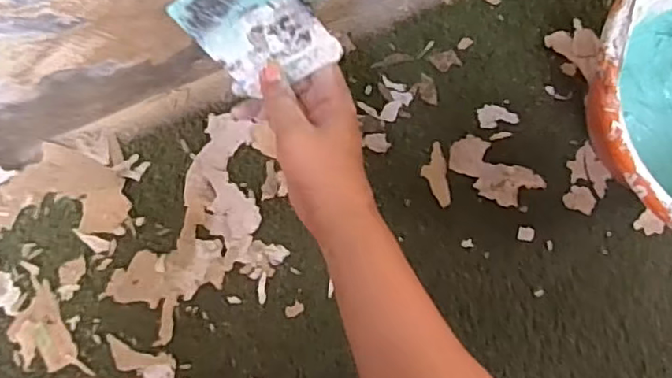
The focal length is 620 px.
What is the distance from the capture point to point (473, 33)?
566 millimetres

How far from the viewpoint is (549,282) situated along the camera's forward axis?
56.4 centimetres

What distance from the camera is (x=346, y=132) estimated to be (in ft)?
1.448

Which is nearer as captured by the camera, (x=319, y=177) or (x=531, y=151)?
(x=319, y=177)

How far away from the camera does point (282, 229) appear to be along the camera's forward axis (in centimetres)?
58.4

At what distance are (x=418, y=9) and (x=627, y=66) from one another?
0.684 ft

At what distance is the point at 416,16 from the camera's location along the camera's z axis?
576 millimetres

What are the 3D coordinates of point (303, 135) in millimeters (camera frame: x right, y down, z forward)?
(-21, -38, 438)

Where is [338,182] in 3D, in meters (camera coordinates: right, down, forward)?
(0.003, -0.005, 0.432)

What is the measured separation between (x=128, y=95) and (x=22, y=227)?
156mm

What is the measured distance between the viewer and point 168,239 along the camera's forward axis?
592mm

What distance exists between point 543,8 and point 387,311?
33.6 centimetres

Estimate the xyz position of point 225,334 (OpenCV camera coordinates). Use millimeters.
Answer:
(-97, 130, 590)

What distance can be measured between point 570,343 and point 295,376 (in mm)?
255

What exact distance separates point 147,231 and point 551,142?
0.381 metres

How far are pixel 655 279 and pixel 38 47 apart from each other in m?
0.539

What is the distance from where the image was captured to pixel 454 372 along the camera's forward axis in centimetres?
38.2

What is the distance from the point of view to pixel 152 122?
1.961 feet

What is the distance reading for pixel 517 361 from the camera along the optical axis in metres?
0.565

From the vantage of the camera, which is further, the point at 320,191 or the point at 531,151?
the point at 531,151

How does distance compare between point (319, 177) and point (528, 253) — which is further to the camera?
point (528, 253)
